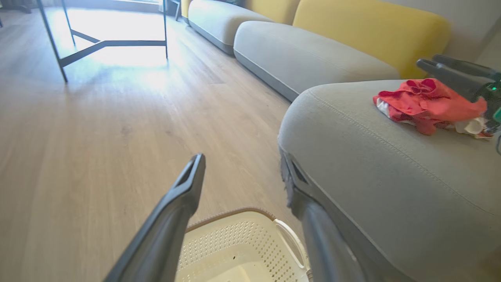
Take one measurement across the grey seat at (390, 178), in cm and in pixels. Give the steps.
True span ≈ 32.0 cm
Edge pixels: (348, 218), (443, 129)
Apparent span = √((443 - 348)² + (218 - 129)²) = 130 px
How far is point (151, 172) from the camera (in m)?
0.658
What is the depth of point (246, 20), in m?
1.628
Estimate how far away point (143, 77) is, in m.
1.169
